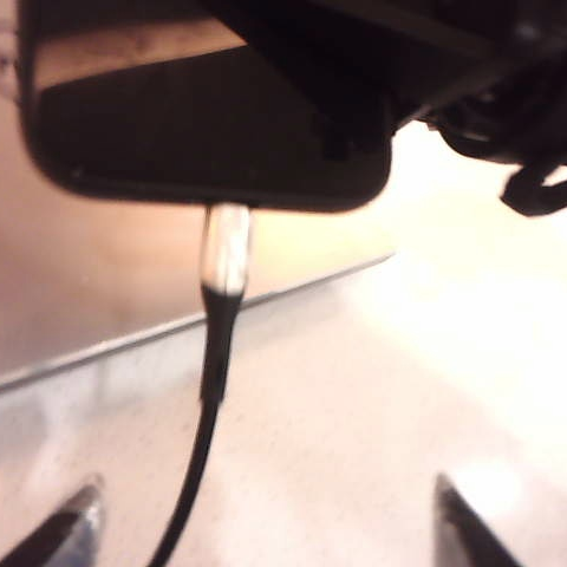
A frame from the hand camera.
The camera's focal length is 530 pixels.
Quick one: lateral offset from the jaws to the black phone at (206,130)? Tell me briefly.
Around 0.013 m to the left.

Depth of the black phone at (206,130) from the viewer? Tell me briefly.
Looks like 0.106 m.

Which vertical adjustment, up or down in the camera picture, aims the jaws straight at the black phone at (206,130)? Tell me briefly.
Move the hand up.

